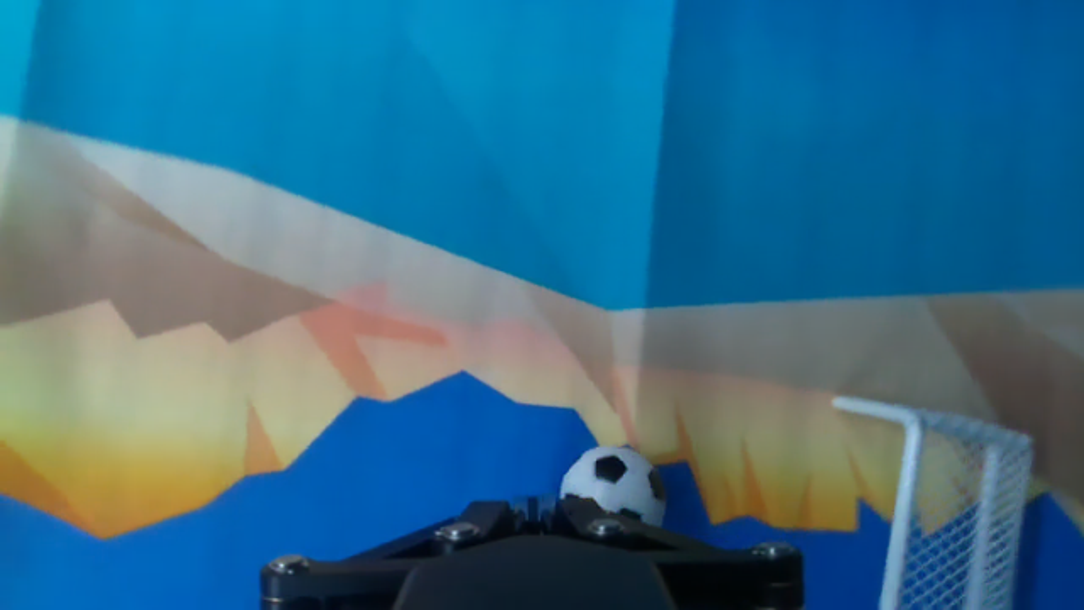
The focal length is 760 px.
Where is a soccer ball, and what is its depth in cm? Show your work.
Location: (612, 476)
Endpoints: (574, 466), (664, 494)
Apparent span = √((664 - 574)² + (494 - 466)²) = 94 px
True span ≈ 3.2 cm
Depth = focal length × true span / apparent span = 760 × 3.2 / 94 = 25.9 cm
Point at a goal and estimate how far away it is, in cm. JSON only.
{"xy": [966, 466], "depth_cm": 28.2}
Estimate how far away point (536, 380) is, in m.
0.284
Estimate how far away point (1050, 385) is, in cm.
28.6
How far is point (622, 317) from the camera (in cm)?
28.6
